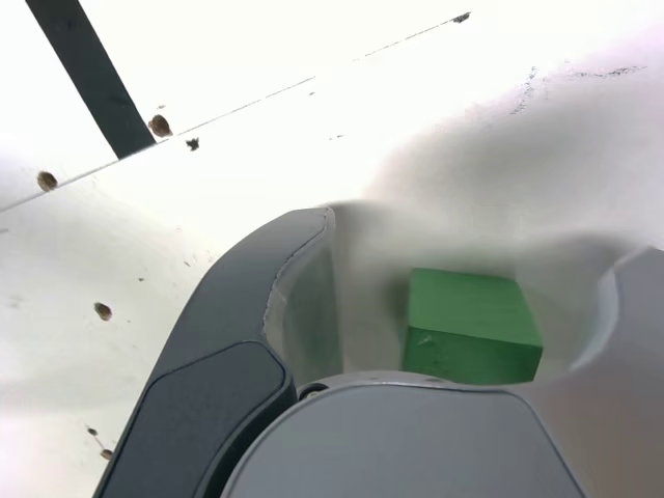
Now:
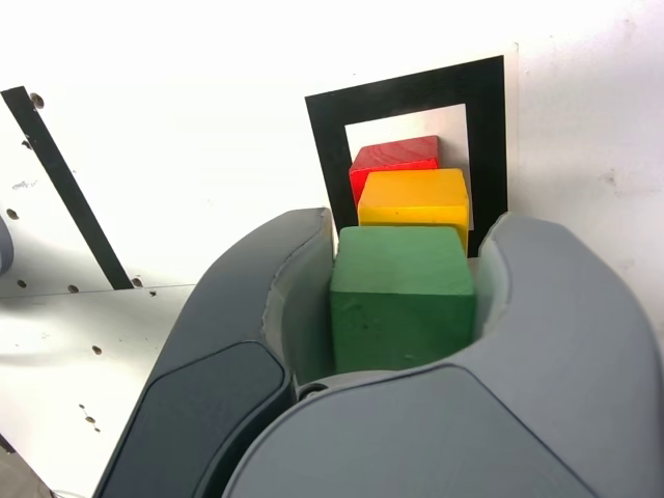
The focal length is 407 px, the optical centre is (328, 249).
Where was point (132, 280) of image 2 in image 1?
[150, 123]
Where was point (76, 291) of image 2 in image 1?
[52, 184]
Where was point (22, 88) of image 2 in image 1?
out of view
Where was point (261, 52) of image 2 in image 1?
out of view
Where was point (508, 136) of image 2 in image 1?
out of view
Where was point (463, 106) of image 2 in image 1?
out of view
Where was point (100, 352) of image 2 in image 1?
[108, 314]
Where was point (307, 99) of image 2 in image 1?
out of view
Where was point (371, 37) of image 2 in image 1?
out of view
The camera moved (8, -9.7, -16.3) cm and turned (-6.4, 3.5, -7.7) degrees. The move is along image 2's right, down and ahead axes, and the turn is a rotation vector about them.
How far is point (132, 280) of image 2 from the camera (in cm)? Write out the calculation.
Match in image 1: (150, 123)
Lens distortion: small
Without the rotation = (150, 123) rotated by (6.4, -3.5, 7.7) degrees = (134, 40)
Disparity in y = 40 - 280 = -240 px
Pixels from centre = 40 - 249 = -209 px
Depth = (focal length · move down - pixels from centre · move ahead) / disparity = (407 · (-9.7) - (-209) · (-16.3)) / (-240) = (-3947.9 - 3406.7) / (-240) = -7354.6 / (-240) = 30.6 cm
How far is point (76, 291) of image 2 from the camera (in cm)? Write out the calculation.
Match in image 1: (52, 184)
Lens distortion: small
Without the rotation = (52, 184) rotated by (6.4, -3.5, 7.7) degrees = (20, 91)
Disparity in y = 91 - 291 = -200 px
Pixels from centre = 91 - 249 = -158 px
Depth = (focal length · move down - pixels from centre · move ahead) / disparity = (407 · (-9.7) - (-158) · (-16.3)) / (-200) = (-3947.9 - 2575.4) / (-200) = -6523.3 / (-200) = 32.6 cm
